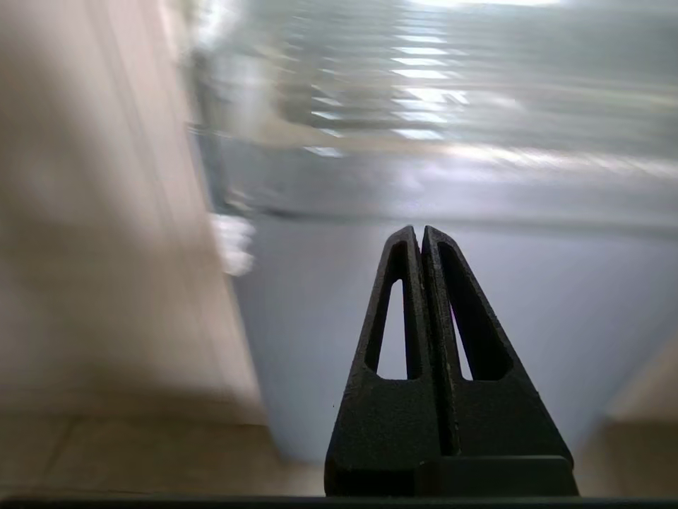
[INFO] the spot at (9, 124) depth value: 21.5 in.
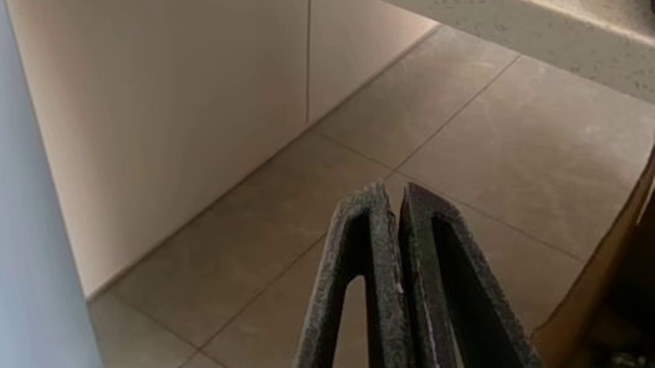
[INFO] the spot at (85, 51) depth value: 42.1 in.
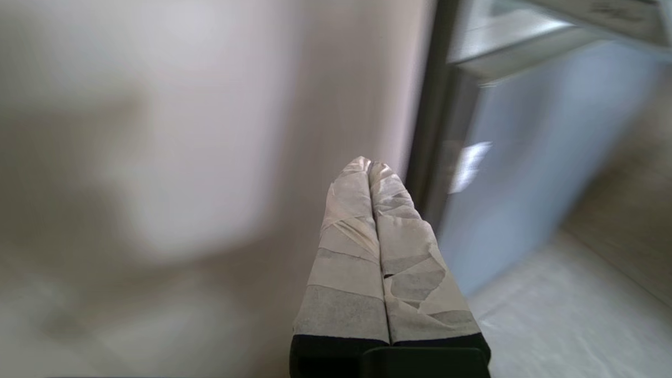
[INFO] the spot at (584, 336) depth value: 40.7 in.
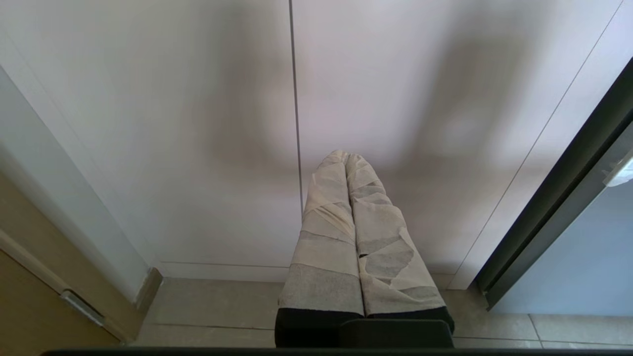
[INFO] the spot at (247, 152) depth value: 26.6 in.
